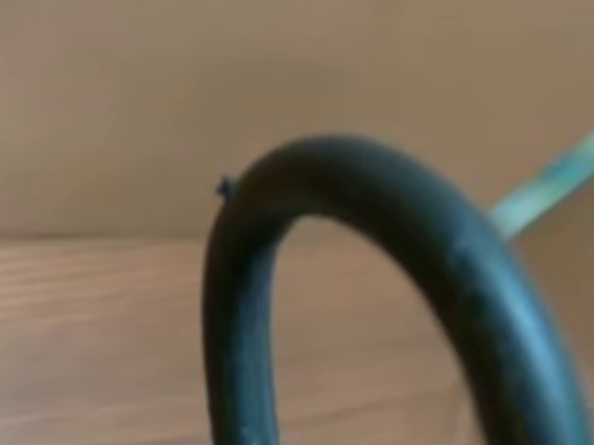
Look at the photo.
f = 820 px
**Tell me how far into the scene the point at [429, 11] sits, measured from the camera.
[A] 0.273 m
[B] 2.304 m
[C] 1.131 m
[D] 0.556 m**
D

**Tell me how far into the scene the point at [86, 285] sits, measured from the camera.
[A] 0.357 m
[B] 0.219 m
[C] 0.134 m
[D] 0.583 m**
D

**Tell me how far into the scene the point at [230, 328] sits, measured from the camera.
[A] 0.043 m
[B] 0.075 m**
B

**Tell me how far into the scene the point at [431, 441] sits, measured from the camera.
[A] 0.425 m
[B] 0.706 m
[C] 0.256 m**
B

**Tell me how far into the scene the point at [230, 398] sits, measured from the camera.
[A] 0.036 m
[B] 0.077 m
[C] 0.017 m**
B

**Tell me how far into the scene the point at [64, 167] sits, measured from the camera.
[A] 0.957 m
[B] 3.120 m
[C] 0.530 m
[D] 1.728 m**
C

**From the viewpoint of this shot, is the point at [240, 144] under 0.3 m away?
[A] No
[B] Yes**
A

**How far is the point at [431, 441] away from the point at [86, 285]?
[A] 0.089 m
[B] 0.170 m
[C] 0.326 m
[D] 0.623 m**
C

